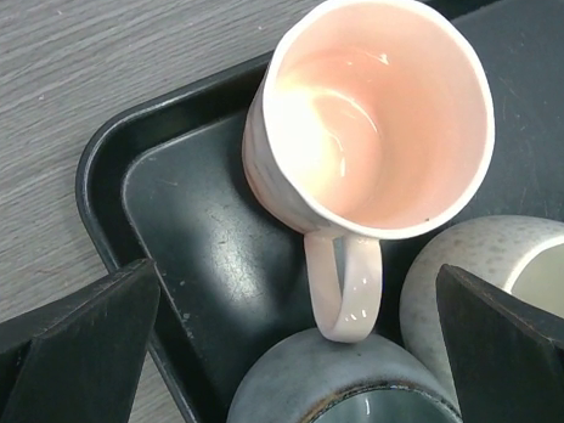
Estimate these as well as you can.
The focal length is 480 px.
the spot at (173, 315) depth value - 0.228 m
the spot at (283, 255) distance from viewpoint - 0.244 m
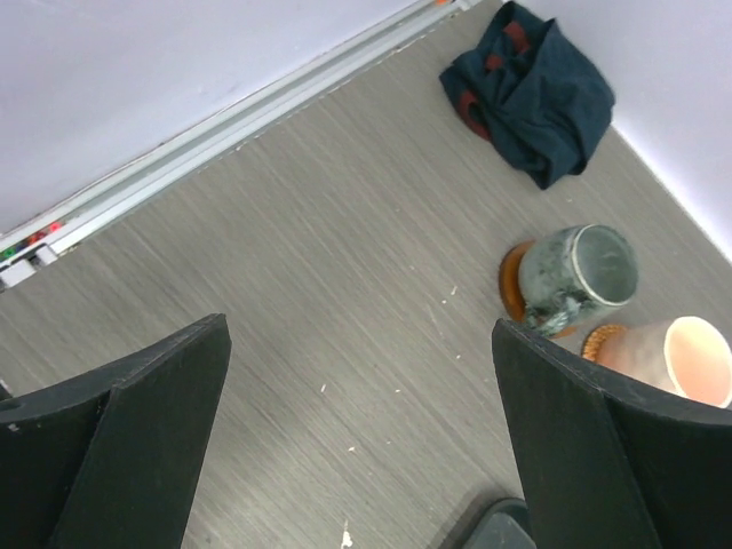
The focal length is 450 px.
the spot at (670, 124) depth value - 0.581 m
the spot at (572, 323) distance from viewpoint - 0.407 m
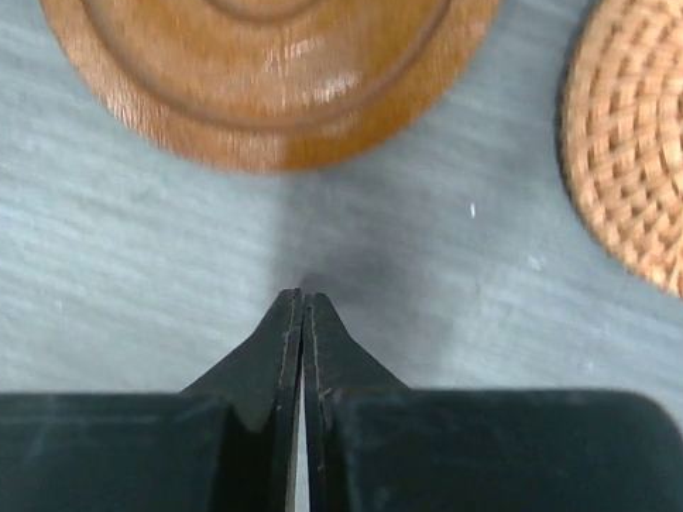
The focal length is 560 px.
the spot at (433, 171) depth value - 0.141 m
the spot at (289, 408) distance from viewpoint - 0.082 m
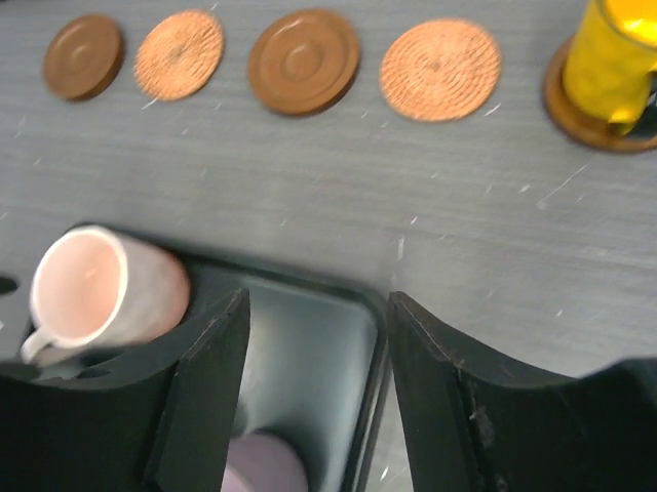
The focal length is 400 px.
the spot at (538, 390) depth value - 0.045 m
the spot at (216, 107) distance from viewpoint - 0.407 m
